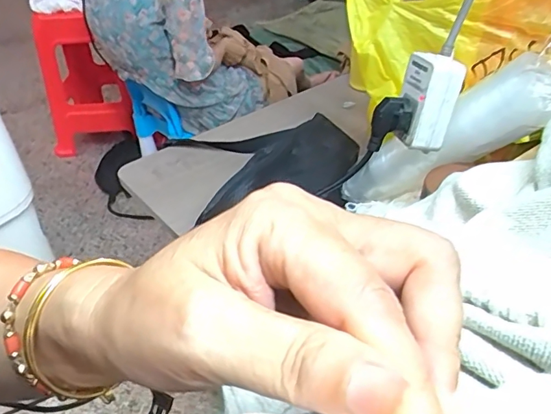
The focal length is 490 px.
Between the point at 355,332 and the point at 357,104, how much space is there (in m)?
0.826

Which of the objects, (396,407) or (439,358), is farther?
(439,358)

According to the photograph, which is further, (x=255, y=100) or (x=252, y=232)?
(x=255, y=100)

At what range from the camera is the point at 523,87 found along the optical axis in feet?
1.479

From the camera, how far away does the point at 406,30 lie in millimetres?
554

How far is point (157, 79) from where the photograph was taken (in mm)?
1299

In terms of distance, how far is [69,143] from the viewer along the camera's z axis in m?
1.827

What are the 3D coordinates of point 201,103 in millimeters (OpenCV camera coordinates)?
(-206, -288, 1371)

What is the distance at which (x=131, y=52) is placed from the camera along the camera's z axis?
1250mm

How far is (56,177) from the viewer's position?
1727mm

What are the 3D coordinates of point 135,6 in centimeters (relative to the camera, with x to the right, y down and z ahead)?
(-33.3, -47.7, 117.6)

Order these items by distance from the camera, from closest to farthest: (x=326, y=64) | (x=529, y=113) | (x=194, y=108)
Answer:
1. (x=529, y=113)
2. (x=194, y=108)
3. (x=326, y=64)

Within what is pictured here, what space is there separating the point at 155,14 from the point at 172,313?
1176mm

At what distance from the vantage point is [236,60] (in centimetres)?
147.1

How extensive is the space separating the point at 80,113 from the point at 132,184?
3.649ft

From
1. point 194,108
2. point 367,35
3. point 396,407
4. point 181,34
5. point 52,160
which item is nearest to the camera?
point 396,407

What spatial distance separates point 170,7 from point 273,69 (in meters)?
0.434

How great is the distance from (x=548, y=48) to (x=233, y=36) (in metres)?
1.191

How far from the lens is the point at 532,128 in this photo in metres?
0.459

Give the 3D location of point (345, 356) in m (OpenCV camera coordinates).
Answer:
(0.017, 0.035, 0.116)

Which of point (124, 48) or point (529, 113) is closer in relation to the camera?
point (529, 113)

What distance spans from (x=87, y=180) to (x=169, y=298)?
5.610 feet

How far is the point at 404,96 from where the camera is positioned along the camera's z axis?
497mm
